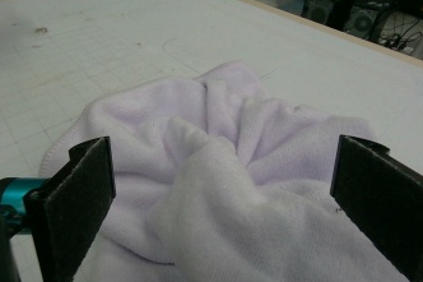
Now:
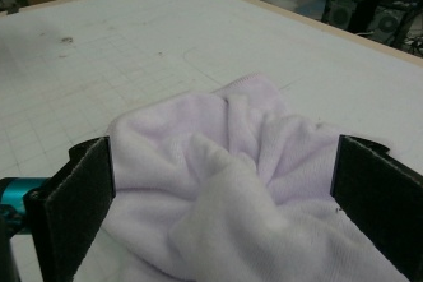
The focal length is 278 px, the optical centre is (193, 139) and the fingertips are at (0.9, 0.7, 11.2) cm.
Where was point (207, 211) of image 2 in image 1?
[184, 190]
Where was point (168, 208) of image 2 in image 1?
[146, 192]
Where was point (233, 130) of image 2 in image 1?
[212, 114]
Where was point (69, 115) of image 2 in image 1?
[43, 104]
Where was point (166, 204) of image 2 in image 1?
[143, 188]
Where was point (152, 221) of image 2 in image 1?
[128, 205]
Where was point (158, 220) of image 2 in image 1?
[135, 204]
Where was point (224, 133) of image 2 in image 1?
[203, 117]
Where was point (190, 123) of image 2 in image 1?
[168, 107]
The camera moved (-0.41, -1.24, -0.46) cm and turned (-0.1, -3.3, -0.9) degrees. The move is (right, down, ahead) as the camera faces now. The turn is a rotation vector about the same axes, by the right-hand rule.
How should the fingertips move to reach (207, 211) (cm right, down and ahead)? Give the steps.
In image 1: (184, 190)
Lens distortion: small
Without the rotation = (184, 190) rotated by (0.1, 3.3, 0.9) degrees = (199, 189)
Shift in y = 189 − 211 = -22 px
Pixels from centre = 189 − 139 = 50 px
Depth = (focal length × move down − pixels from centre × move ahead) / shift = (278 × (-1.24) − 50 × (-0.46)) / (-22) = (-344.72 − (-23)) / (-22) = -321.72 / (-22) = 14.6 cm
Right of the camera = (x − centre x) × depth / focal length = (207 − 193) × 14.6 / 278 = 0.7 cm
Down from the camera = (y − centre y) × depth / focal length = (211 − 139) × 14.6 / 278 = 3.8 cm
From the fingertips = (right, down, depth) − fingertips = (0.7, 3.8, 14.6) − (0.9, 0.7, 11.2) = (-0.2, 3.1, 3.4) cm
If I closed now, would that point be between the fingertips? no
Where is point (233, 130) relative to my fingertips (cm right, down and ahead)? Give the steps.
In image 1: (212, 114)
Lens distortion: small
Without the rotation = (212, 114) rotated by (0.1, 3.3, 0.9) degrees = (229, 114)
Shift in y = 114 − 130 = -16 px
Pixels from centre = 114 − 139 = -25 px
Depth = (focal length × move down − pixels from centre × move ahead) / shift = (278 × (-1.24) − (-25) × (-0.46)) / (-16) = (-344.72 − 11.5) / (-16) = -356.22 / (-16) = 22.3 cm
Right of the camera = (x − centre x) × depth / focal length = (233 − 193) × 22.3 / 278 = 3.2 cm
Down from the camera = (y − centre y) × depth / focal length = (130 − 139) × 22.3 / 278 = -0.7 cm
From the fingertips = (right, down, depth) − fingertips = (3.2, -0.7, 22.3) − (0.9, 0.7, 11.2) = (2.3, -1.4, 11.1) cm
If I closed now, would that point be between the fingertips? no
